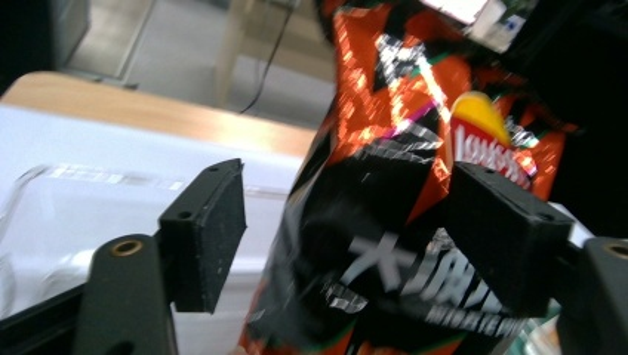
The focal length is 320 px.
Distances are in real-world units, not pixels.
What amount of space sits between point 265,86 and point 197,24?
2.607ft

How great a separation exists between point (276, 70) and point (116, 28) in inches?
39.21

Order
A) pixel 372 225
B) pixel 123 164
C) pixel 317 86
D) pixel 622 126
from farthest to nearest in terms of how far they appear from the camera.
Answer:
pixel 317 86, pixel 622 126, pixel 123 164, pixel 372 225

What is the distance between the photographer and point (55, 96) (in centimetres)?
30.6

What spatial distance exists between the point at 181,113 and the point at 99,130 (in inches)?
3.93

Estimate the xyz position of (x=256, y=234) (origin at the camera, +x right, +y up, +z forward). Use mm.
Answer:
(-43, -43, 244)

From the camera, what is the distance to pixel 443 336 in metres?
0.127

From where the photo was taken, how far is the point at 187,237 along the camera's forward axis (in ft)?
0.230

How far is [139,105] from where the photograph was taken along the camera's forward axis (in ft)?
1.128

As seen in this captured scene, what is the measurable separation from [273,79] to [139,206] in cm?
208.9

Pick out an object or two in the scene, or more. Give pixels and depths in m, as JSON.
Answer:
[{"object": "upright chip bag", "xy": [415, 222], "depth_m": 0.109}]

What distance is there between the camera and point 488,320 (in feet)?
0.418

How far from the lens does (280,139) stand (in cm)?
39.3

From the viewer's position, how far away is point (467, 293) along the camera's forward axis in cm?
12.5

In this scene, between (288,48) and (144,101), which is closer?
(144,101)

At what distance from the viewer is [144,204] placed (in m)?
0.228

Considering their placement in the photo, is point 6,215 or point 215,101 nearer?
point 6,215

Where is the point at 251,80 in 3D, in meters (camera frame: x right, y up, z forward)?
(-0.400, 0.618, 2.042)
